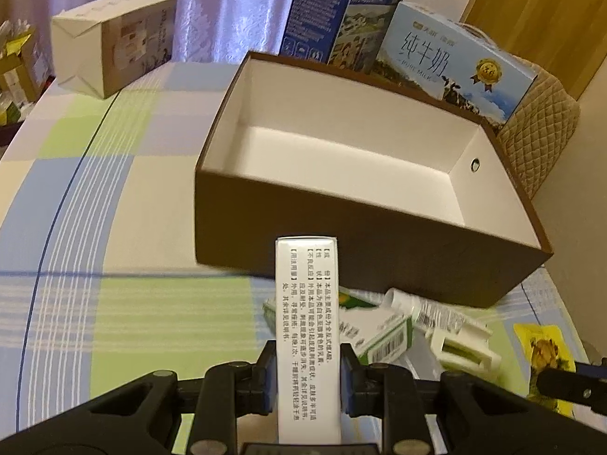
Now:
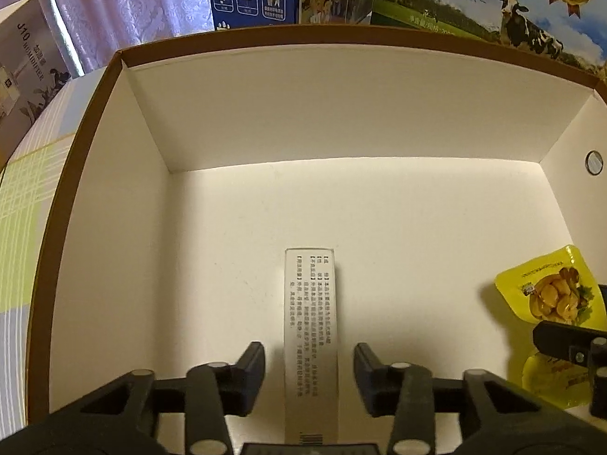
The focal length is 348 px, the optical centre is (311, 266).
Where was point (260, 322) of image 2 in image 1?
hidden
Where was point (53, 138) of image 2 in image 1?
[159, 88]
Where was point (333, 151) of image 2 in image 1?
[327, 137]
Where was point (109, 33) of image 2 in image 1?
hidden
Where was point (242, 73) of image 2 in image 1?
[299, 81]
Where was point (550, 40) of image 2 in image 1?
[472, 107]
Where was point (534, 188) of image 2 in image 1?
[440, 184]
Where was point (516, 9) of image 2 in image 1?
[453, 86]
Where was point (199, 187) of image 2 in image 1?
[254, 134]
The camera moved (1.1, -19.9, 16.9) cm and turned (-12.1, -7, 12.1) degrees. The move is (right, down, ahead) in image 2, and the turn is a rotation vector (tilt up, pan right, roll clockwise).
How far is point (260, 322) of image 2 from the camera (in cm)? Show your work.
In image 1: hidden, so can't triangulate
Depth ≈ 20.9 cm
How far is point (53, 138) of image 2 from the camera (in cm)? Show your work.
In image 1: (159, 88)
Lens distortion: too large to triangulate
Depth ≈ 26.6 cm
